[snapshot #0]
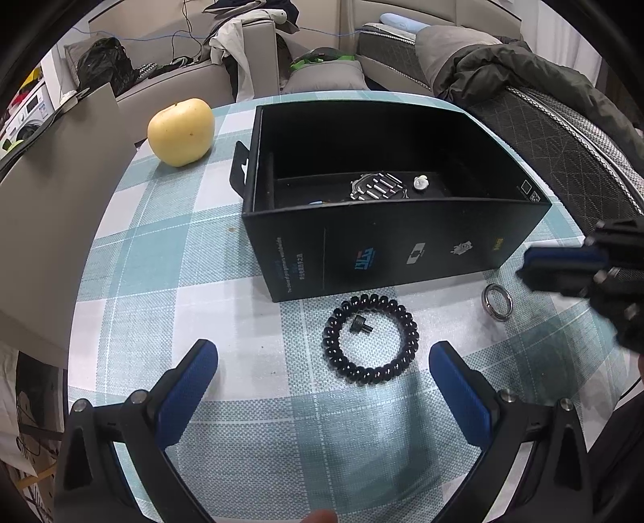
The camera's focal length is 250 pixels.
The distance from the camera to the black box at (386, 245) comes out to 11.1 centimeters.
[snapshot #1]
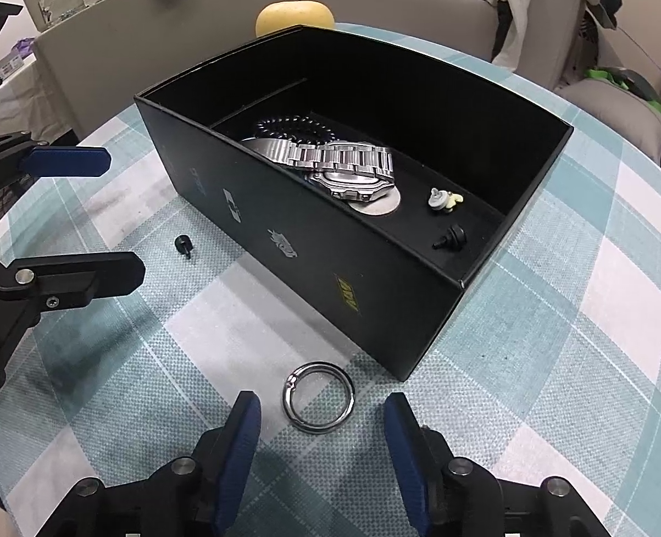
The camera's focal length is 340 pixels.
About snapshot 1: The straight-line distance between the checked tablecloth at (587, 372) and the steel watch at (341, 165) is 16.3 centimeters.
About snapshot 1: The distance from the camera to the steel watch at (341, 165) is 17.0 centimeters.
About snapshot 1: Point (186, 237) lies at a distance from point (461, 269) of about 13.8 centimeters.
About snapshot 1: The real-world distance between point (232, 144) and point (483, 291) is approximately 12.5 centimeters.
